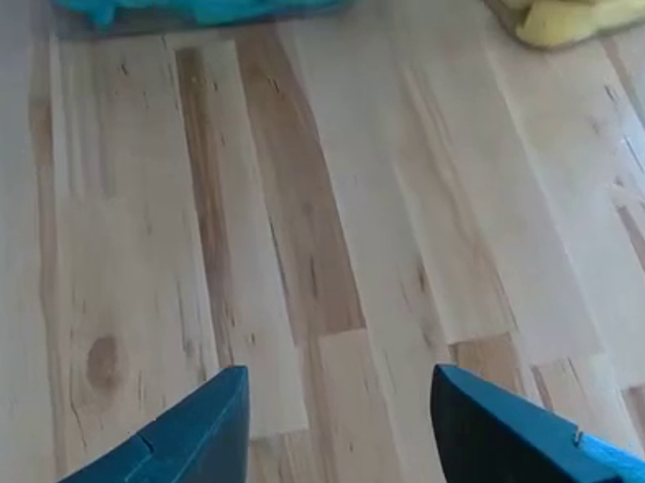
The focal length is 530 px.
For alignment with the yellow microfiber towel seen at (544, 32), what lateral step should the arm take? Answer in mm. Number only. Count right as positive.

+165

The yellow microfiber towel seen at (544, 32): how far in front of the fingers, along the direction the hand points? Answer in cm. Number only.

32.8

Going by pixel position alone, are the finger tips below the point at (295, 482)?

no

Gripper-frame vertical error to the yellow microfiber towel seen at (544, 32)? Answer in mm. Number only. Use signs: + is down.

-101

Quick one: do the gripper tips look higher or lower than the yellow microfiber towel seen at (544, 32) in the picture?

lower

